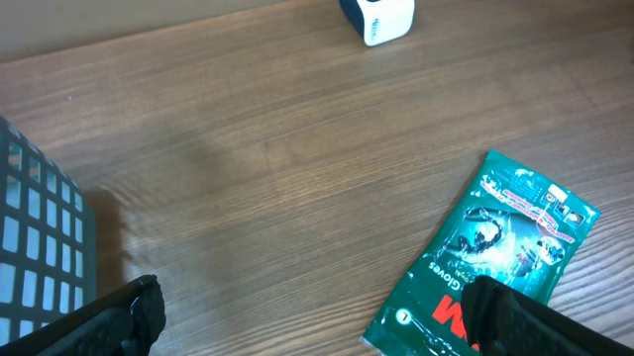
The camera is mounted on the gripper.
### Depth estimate for the spot at (x=369, y=19), please.
Around 0.477 m

### How far from the spot at (x=149, y=285) is the spot at (x=284, y=201)?
Around 0.309 m

### Find the depth of the spot at (x=434, y=167).
Around 0.418 m

